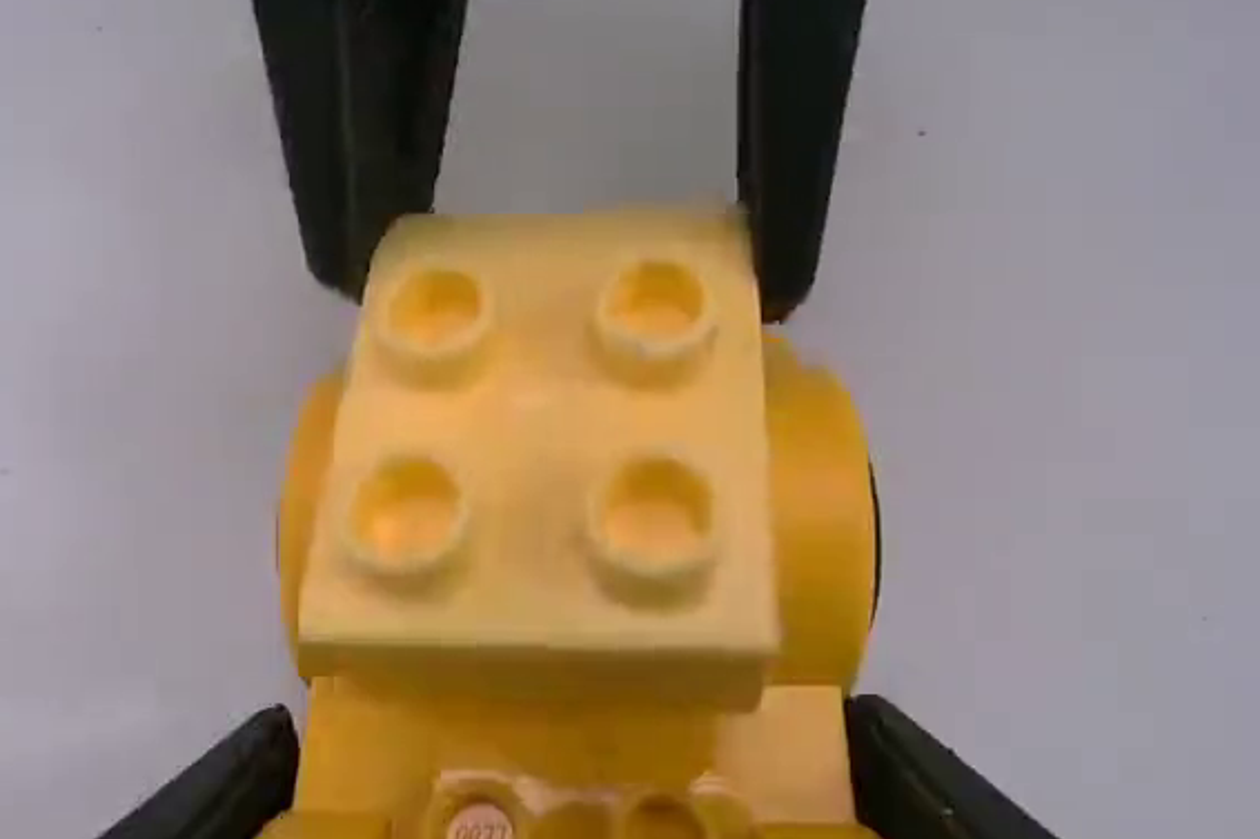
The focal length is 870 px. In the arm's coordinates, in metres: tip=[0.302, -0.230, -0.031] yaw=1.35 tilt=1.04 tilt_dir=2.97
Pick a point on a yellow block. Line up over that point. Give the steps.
Yellow block: pixel (544, 515)
Where the gripper would land: (571, 750)
Error right in the image ~ 0.000 m
Error up in the image ~ 0.008 m
Image right, in the arm's axes = (cos(yaw), sin(yaw)) = (cos(1.35), sin(1.35)) = (0.219, 0.976)
Image up, in the arm's axes = (-sin(yaw), cos(yaw)) = (-0.976, 0.219)
Move = error right * image right + error up * image up = 0.000 * (0.219, 0.976) + 0.008 * (-0.976, 0.219) = (-0.008, 0.002) m
New position = tip + move = (0.302, -0.230) + (-0.008, 0.002) = (0.294, -0.228) m
Distance to move = sqrt((-0.008)**2 + 0.002**2) = 0.008 m
Lined up before the move (within 0.02 m)? 0.008 < 0.02, so yes
